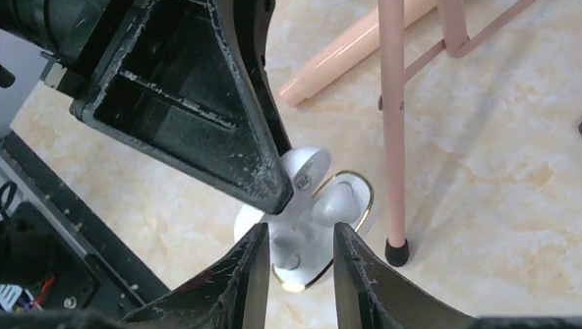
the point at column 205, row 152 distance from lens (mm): 164
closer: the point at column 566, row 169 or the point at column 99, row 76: point at column 99, row 76
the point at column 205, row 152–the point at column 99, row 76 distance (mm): 49
